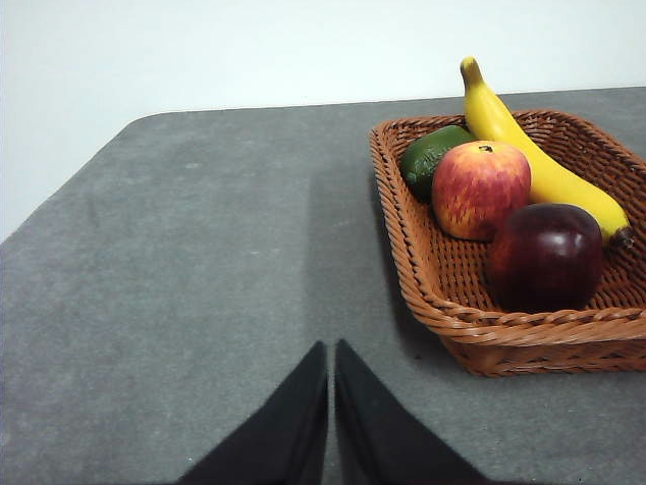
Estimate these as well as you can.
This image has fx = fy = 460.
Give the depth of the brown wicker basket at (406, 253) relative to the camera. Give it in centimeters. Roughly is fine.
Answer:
26 centimeters
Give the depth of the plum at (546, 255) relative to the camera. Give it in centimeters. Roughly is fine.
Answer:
25 centimeters
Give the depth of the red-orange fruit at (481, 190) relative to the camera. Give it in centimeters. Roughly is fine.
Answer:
31 centimeters
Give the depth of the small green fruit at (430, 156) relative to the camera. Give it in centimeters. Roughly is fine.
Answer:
38 centimeters
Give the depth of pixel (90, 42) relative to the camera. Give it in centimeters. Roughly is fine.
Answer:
65 centimeters
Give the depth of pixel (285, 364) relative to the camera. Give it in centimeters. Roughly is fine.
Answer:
27 centimeters
